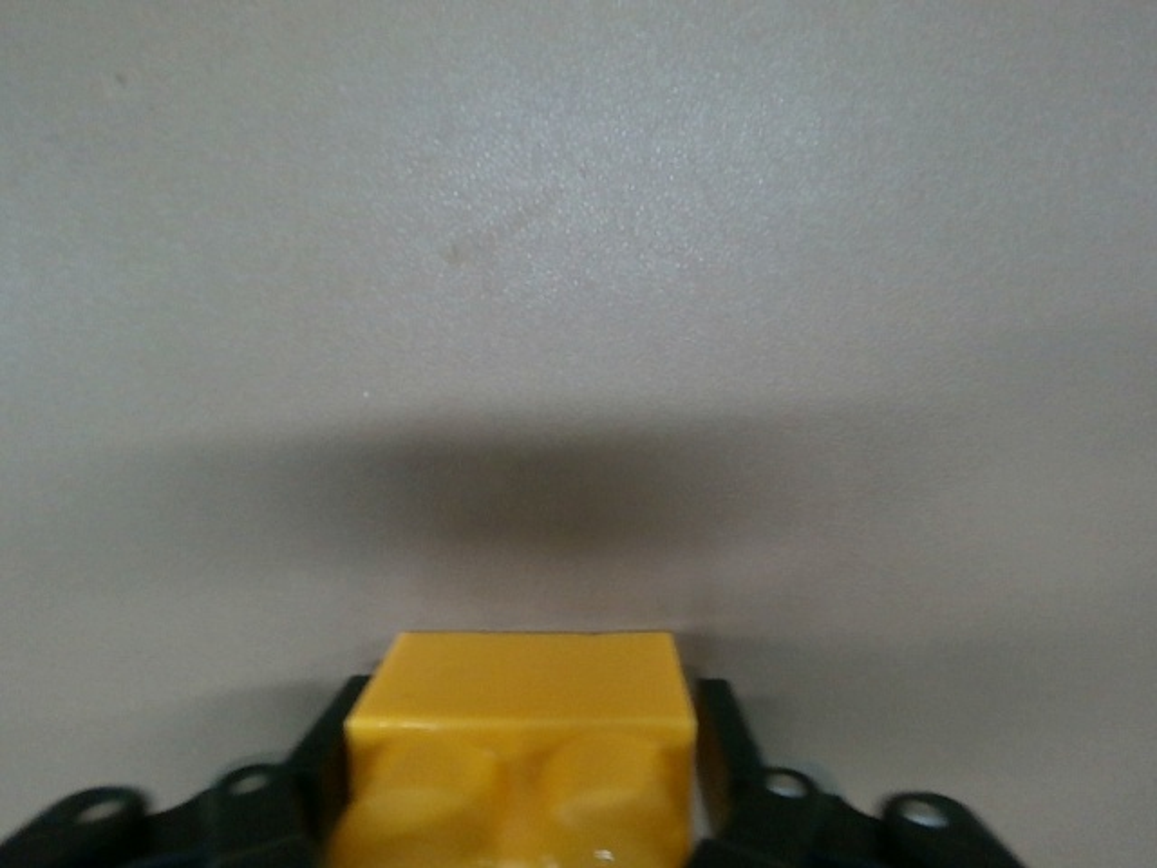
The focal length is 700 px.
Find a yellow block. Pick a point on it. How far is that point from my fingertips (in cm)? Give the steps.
Where the fingertips would meet: pixel (540, 706), depth ≈ 16.4 cm
Yellow block: pixel (508, 749), depth ≈ 12.1 cm
Ahead = object depth - fingertip depth = 12.1 - 16.4 = -4.3 cm
Right of the fingertips ≈ -0.3 cm
Down from the fingertips ≈ -0.9 cm
Total distance = √(ahead² + right² + down²) = √((-4.3)² + (-0.3)² + (-0.9)²) = 4.4 cm
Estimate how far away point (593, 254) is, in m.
0.143
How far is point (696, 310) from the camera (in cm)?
14.5
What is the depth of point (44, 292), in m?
0.143
